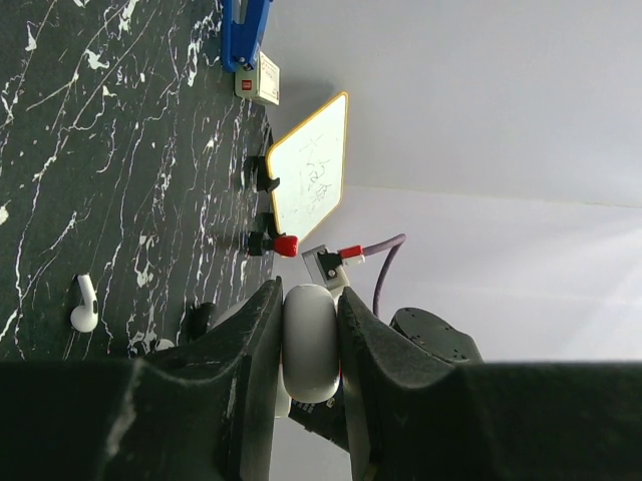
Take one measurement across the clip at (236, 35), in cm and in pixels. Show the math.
True size ≈ 4.5 cm
Edges: (222, 35), (262, 37)
Apparent size = sqrt((262 - 222)^2 + (37 - 35)^2) = 40 px
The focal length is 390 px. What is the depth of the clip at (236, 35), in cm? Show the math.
Depth = focal length * true size / apparent size = 390 * 4.5 / 40 = 43.9 cm
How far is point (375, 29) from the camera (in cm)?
57.1
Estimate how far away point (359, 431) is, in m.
0.074
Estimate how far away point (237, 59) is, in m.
0.452
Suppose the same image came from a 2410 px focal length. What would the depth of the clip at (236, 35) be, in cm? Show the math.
Depth = focal length * true size / apparent size = 2410 * 4.5 / 40 = 271.1 cm
